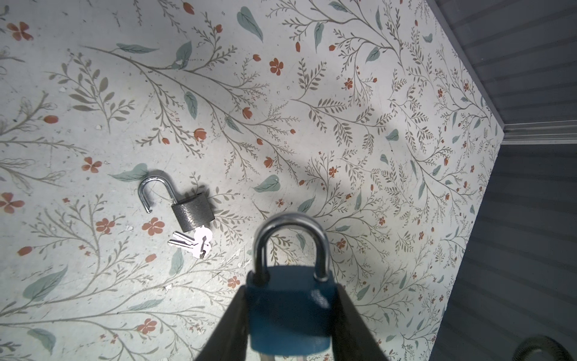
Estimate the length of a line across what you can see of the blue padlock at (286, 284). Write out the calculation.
Actual span ≈ 3.5 cm
Edges: (246, 284), (336, 284)
Span in the image = 336 - 246 = 90 px
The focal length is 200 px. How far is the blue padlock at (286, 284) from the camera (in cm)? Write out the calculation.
Distance from the camera = focal length × actual span / span in the image = 200 × 3.5 / 90 = 7.8 cm
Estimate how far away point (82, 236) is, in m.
0.170
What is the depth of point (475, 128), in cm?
44.8
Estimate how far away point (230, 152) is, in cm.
21.7
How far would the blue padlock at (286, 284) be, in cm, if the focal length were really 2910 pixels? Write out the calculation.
Distance from the camera = focal length × actual span / span in the image = 2910 × 3.5 / 90 = 113.2 cm
